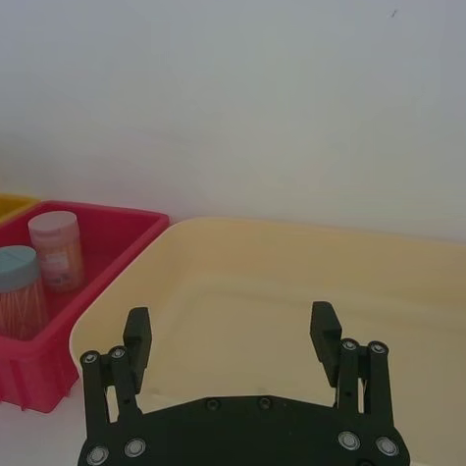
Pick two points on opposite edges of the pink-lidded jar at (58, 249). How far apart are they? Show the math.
Actual size ≈ 8.7 cm
Opposite edges: (50, 211), (67, 290)
Size in pixels = √((67 − 50)² + (290 − 211)²) = 81 px
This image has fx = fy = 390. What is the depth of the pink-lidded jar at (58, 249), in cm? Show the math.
Distance = focal length × actual size / size in pixels = 390 × 8.7 / 81 = 41.9 cm
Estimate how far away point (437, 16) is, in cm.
31.4
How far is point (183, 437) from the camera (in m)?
0.10
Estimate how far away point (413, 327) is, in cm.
35.7
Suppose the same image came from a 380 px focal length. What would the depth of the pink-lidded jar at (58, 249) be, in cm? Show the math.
Distance = focal length × actual size / size in pixels = 380 × 8.7 / 81 = 40.8 cm
